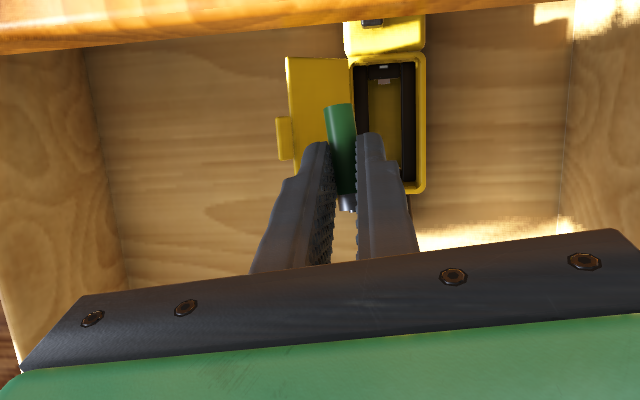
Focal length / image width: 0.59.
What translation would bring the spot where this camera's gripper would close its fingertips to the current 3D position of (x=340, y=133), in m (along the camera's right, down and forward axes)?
(-0.003, -0.012, -0.009)

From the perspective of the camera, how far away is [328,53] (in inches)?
10.90

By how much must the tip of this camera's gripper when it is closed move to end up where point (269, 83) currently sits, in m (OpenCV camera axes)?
(-0.050, -0.068, 0.103)

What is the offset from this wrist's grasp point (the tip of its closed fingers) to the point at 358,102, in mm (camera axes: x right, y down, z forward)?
(14, -49, 83)

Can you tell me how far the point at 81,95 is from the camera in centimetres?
29.8

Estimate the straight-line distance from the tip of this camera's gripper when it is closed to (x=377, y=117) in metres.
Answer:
0.11

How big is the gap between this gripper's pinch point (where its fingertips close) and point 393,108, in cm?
11.1

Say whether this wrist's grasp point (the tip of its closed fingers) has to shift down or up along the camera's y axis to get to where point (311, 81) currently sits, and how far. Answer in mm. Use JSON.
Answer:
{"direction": "up", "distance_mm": 48}

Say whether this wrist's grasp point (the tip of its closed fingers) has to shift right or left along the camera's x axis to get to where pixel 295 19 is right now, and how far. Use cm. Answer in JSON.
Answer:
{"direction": "left", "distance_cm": 2.0}

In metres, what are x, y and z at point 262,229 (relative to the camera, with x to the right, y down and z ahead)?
(-0.047, 0.024, 0.317)

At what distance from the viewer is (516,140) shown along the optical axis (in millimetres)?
274

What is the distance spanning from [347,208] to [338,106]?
0.153ft

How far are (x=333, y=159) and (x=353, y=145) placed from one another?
0.037ft

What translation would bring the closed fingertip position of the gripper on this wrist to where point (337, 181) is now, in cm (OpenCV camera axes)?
(-0.5, 1.0, -0.5)

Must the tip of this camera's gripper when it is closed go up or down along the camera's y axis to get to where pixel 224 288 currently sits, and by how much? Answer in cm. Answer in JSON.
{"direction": "down", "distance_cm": 3.6}

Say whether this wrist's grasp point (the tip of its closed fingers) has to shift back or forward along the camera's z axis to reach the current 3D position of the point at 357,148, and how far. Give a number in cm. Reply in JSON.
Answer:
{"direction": "back", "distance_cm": 2.2}

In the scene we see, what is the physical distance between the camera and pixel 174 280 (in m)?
0.34

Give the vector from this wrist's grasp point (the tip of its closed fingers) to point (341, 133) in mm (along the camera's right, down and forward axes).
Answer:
(-3, -12, -9)

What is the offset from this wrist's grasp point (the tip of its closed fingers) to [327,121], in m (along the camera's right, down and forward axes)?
(-0.009, -0.018, -0.006)
